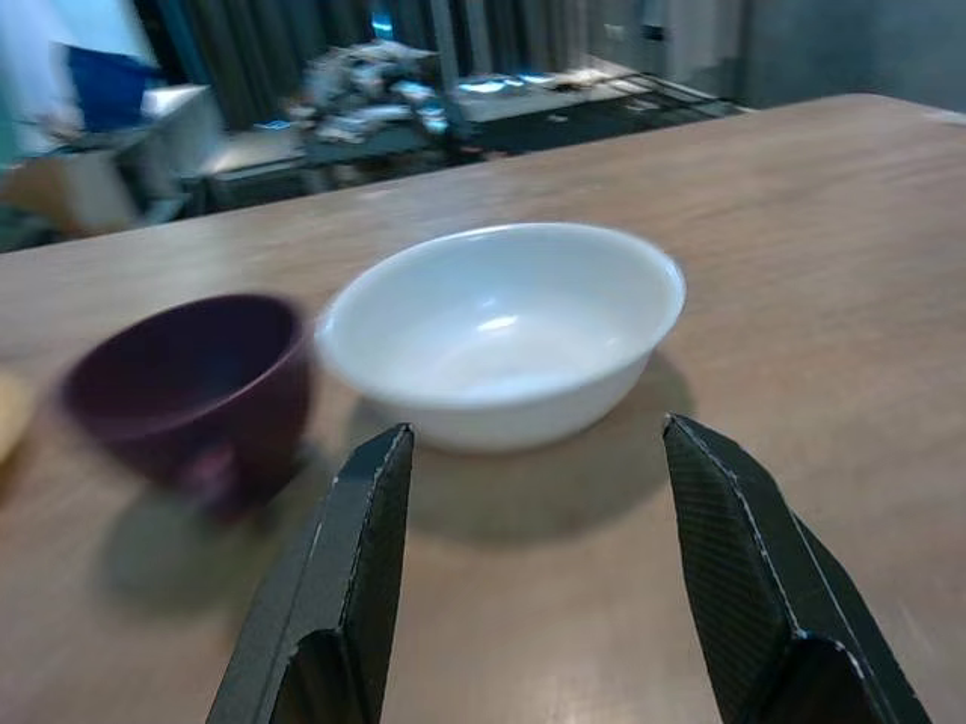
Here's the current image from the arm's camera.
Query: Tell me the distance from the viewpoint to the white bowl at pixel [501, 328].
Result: 32.1 centimetres
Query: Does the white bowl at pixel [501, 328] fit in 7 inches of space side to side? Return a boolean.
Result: true
